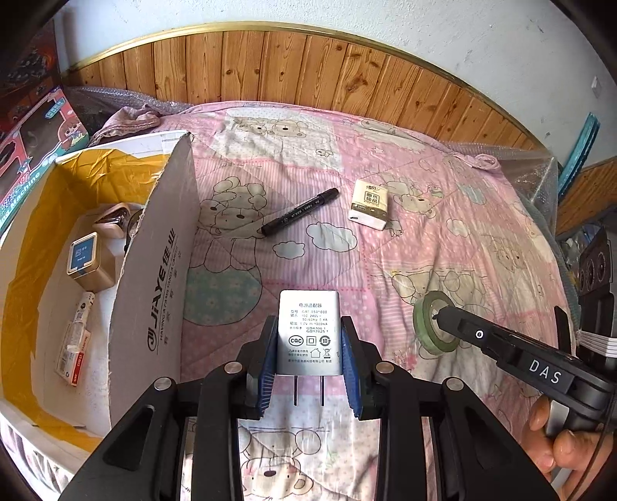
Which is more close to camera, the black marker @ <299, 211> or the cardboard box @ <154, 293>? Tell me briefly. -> Closer: the cardboard box
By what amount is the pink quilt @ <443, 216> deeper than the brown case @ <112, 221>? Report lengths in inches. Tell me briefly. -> Around 5.9 inches deeper.
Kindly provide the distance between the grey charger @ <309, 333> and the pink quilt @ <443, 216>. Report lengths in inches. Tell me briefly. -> roughly 15.5 inches
